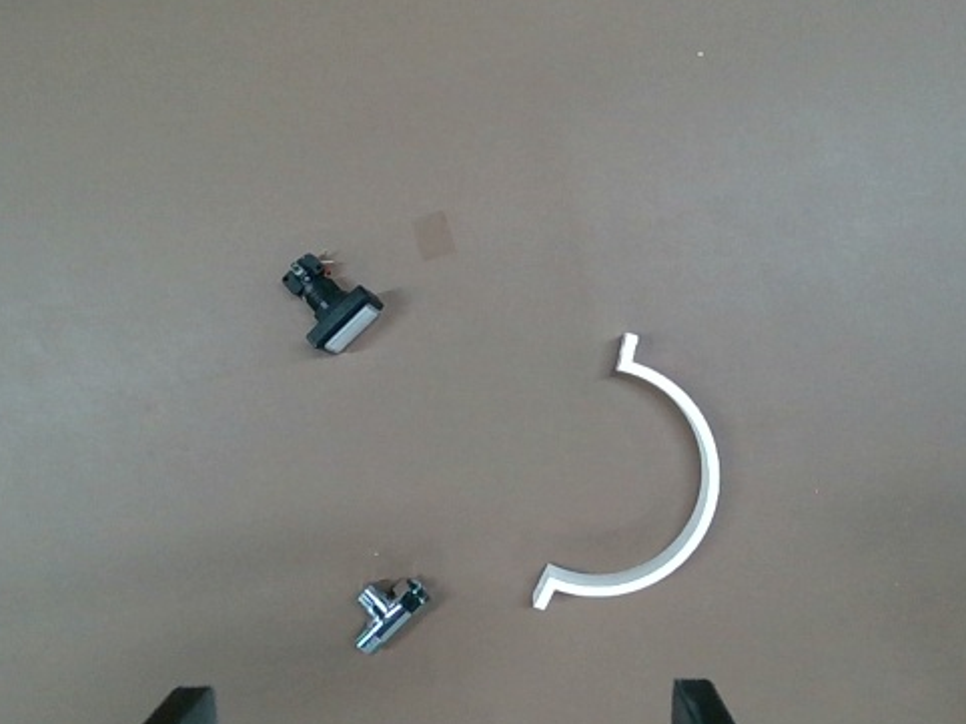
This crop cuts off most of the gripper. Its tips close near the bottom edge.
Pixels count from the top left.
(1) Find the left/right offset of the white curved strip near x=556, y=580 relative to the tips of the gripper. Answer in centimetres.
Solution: right 5.0
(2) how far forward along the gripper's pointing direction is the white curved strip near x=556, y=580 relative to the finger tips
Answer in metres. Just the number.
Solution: 0.358
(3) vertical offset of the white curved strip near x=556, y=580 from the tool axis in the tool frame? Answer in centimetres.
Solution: down 8.7
